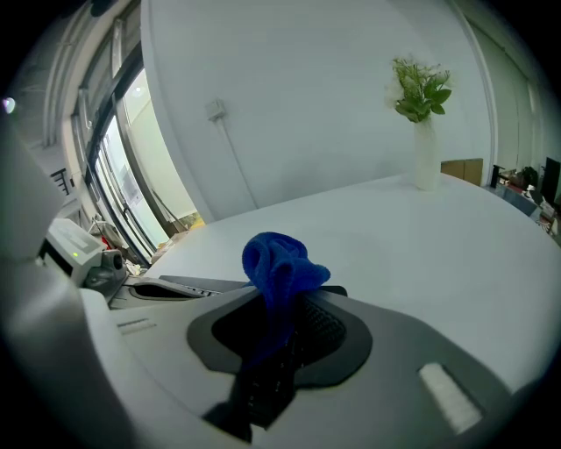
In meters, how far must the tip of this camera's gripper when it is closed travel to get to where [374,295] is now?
0.117

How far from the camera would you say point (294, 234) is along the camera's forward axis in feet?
0.966

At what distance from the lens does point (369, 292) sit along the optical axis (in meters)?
0.127

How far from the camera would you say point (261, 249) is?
0.333 feet

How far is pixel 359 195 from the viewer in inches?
13.84

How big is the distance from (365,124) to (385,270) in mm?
621

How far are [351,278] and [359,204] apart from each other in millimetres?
219

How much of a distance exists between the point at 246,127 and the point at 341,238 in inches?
23.70

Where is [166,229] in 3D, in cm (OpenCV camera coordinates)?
(-135.7, 10.7, 124.2)

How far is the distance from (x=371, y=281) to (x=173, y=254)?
2.125 feet

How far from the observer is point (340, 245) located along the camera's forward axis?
21.5cm

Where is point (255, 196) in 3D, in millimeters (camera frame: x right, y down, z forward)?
(-143, -121, 673)

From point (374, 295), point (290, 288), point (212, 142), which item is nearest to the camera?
point (290, 288)

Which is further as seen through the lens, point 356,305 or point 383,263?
point 383,263

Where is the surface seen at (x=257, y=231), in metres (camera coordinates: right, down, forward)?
(-0.075, 0.032, 0.378)

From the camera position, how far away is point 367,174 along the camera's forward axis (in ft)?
1.829

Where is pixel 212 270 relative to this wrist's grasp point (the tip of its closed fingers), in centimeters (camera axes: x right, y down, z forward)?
(-15.6, 6.4, 16.8)

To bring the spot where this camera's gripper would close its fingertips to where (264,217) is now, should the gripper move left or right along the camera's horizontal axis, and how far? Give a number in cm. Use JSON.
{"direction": "left", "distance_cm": 5.8}

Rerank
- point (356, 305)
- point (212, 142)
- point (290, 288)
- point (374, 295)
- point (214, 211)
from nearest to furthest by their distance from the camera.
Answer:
point (356, 305) → point (290, 288) → point (374, 295) → point (212, 142) → point (214, 211)

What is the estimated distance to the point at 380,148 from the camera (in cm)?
48.7

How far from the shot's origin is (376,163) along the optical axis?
1.719 feet

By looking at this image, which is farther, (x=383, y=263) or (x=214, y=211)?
(x=214, y=211)

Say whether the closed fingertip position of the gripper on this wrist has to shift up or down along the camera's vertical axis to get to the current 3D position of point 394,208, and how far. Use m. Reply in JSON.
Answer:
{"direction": "up", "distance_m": 0.079}

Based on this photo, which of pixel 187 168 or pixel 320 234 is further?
pixel 187 168

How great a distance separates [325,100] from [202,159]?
0.652 m

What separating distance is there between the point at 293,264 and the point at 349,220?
0.731 feet

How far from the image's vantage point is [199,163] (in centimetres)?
60.6
